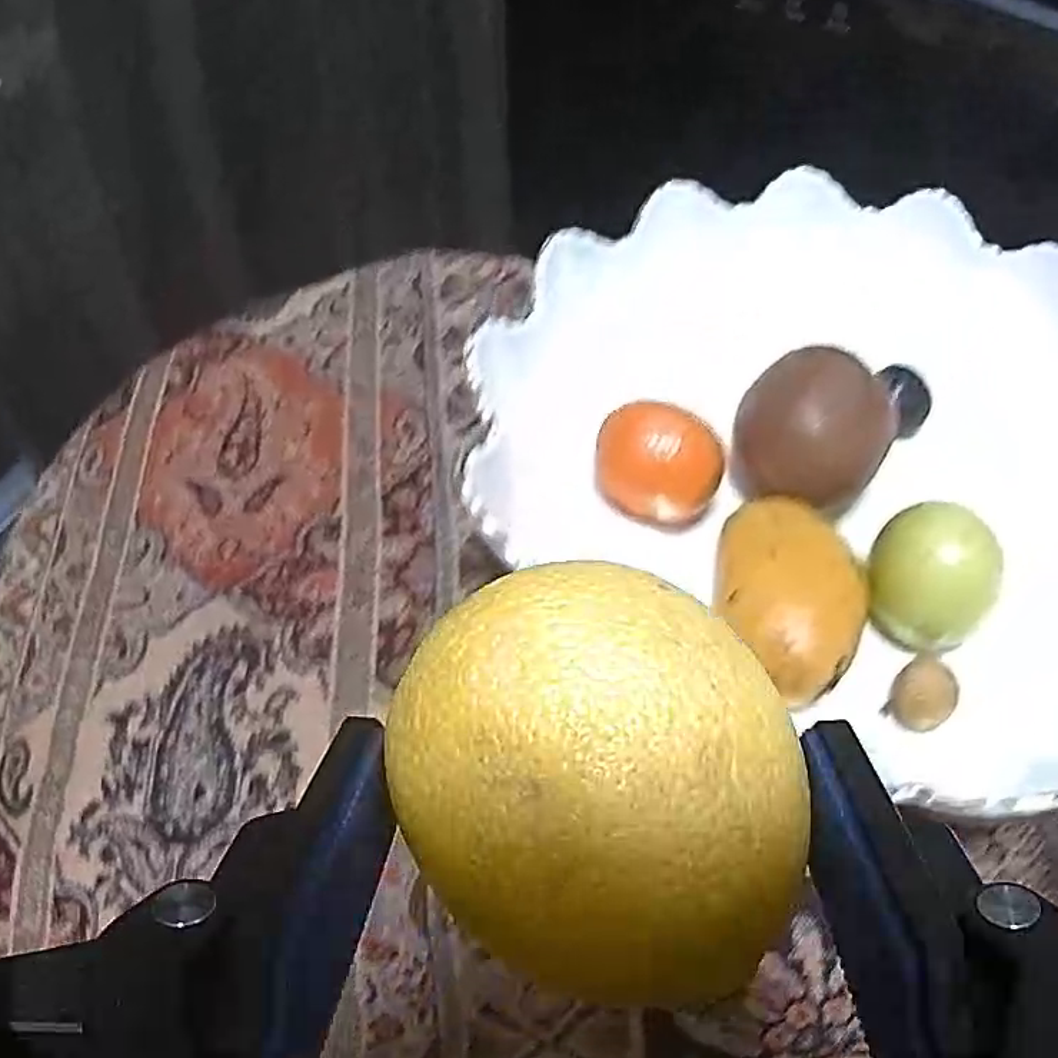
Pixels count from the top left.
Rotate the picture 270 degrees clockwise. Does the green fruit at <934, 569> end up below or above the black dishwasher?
above
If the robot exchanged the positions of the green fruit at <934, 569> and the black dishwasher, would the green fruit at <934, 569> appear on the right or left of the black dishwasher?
left
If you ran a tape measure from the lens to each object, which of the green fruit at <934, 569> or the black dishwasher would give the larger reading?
the black dishwasher
